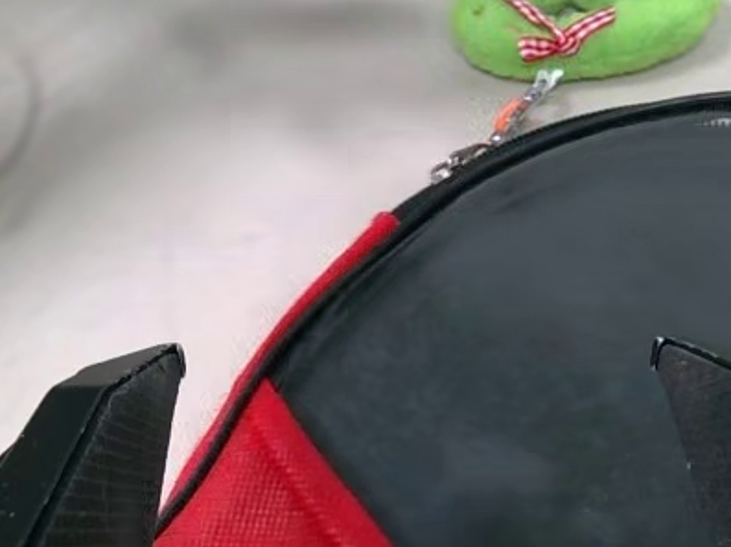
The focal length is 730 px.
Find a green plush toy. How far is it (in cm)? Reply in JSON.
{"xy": [615, 10], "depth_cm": 23.1}
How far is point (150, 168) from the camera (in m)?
0.240
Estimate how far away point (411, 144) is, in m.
0.225
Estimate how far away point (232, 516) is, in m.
0.151
